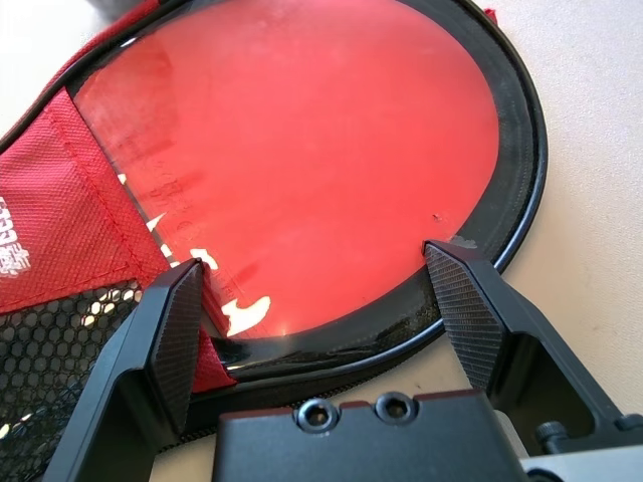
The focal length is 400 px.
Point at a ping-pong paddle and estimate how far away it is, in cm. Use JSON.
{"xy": [302, 151], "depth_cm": 14.1}
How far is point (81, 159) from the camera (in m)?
0.15
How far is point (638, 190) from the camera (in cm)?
13.9
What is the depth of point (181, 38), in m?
0.16
